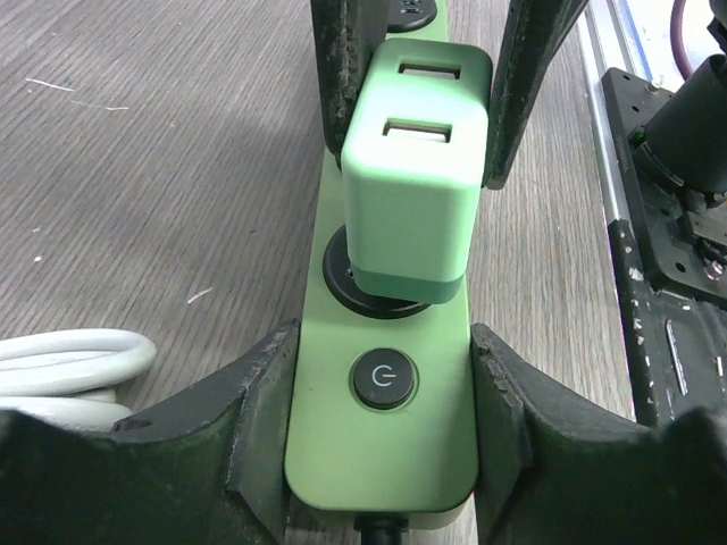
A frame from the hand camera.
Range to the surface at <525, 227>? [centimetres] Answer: roughly 23.9 centimetres
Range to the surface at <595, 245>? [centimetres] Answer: roughly 24.7 centimetres
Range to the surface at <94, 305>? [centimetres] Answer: roughly 15.8 centimetres
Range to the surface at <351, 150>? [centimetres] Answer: roughly 8.8 centimetres
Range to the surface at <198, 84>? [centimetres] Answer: roughly 22.9 centimetres
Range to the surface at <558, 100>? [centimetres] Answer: roughly 32.1 centimetres
